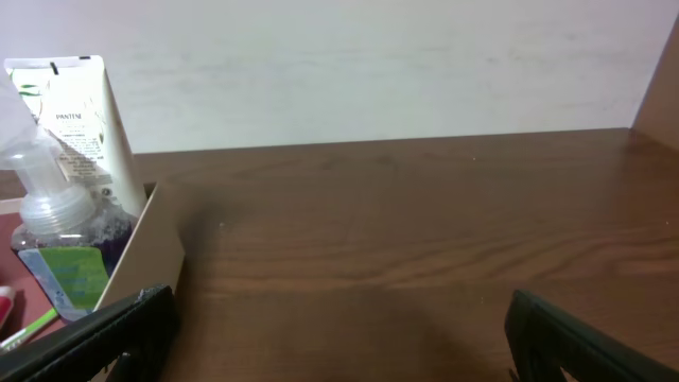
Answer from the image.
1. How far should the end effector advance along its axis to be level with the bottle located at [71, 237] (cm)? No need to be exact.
Roughly 13 cm.
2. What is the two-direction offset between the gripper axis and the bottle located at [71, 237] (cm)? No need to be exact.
19 cm to the left / 6 cm down.
